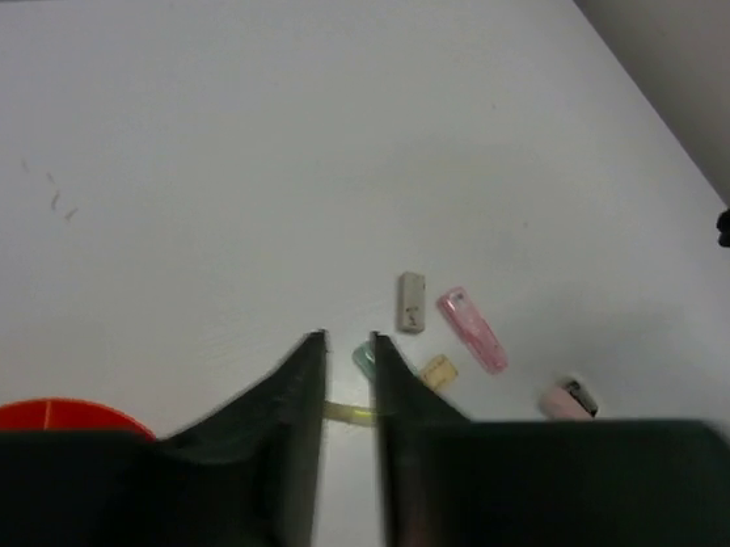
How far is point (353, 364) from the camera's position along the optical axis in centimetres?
42.0

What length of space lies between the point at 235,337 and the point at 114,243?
0.12 m

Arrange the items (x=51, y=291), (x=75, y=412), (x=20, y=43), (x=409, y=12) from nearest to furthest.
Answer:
(x=75, y=412) → (x=51, y=291) → (x=20, y=43) → (x=409, y=12)

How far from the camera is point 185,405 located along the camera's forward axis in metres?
0.10

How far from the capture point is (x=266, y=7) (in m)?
0.56

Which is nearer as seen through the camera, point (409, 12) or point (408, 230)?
point (408, 230)

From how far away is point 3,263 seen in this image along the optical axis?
1.220 feet

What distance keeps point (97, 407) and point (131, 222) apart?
196 millimetres

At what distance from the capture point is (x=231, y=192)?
453mm

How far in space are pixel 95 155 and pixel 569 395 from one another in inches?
18.10

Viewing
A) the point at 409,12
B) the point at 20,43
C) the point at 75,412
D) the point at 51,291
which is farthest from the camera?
the point at 409,12

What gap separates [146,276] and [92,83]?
0.638ft

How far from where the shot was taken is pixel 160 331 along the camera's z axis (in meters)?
0.39

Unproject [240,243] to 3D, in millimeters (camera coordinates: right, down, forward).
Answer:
(-105, -25, 435)

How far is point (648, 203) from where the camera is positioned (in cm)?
62.7

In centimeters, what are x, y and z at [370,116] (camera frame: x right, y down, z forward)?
(0.6, -16.5, 54.2)

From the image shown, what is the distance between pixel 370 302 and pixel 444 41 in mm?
374

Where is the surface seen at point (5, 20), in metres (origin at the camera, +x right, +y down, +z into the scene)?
(-0.319, -0.224, 0.459)

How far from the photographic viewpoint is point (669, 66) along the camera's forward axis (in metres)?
0.77

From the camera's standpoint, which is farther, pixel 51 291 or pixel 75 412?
pixel 51 291

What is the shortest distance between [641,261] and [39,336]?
59.0 cm

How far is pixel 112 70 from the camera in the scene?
47.0 centimetres

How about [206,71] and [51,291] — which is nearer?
[51,291]
